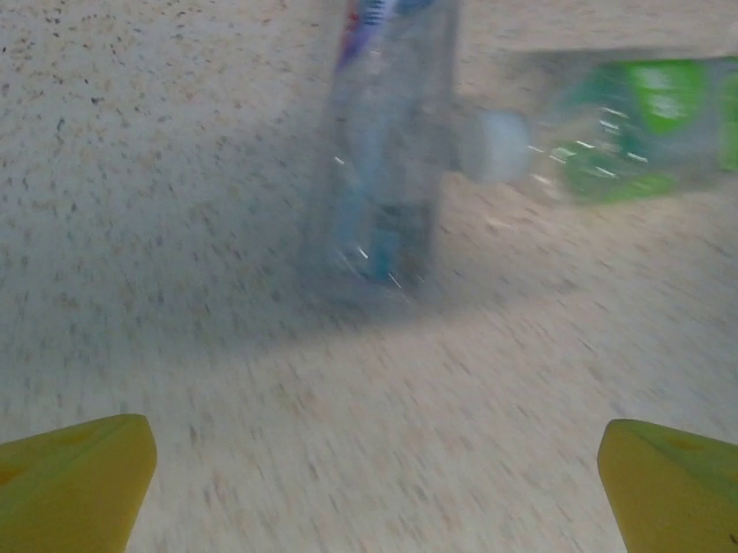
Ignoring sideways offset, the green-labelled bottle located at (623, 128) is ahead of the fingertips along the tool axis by 5.1 in.
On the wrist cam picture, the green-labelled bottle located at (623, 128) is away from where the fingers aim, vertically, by 1.7 in up.
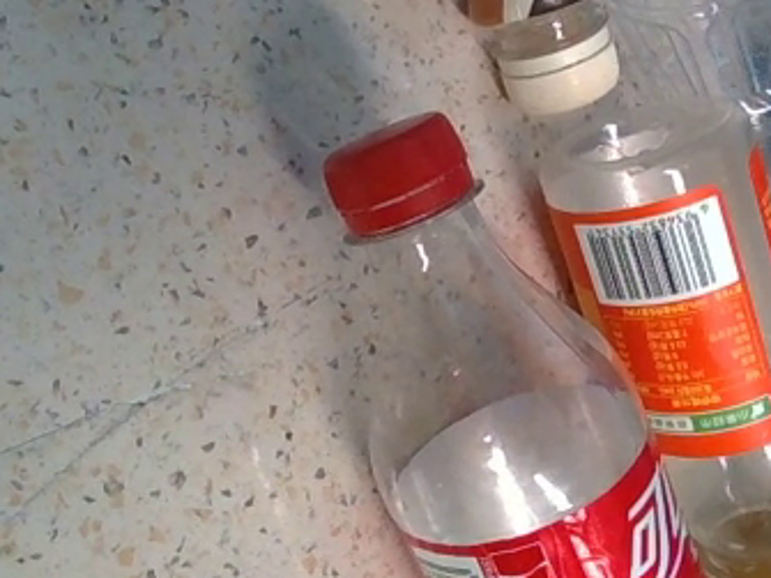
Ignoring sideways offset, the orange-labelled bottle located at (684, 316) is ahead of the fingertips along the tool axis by 4.8 in.
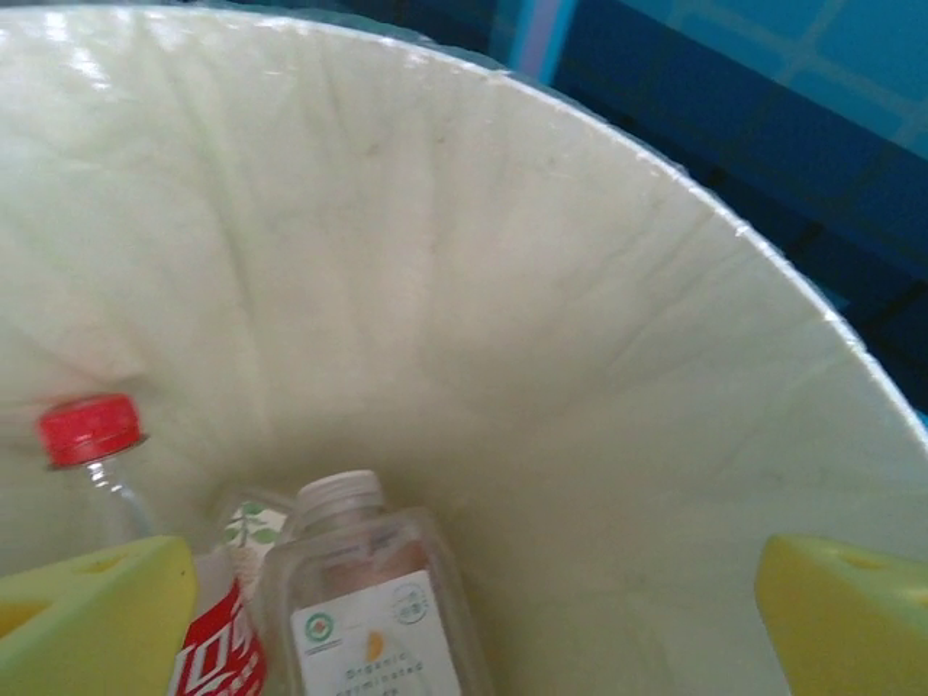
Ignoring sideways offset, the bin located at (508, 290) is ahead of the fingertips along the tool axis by 3.2 in.
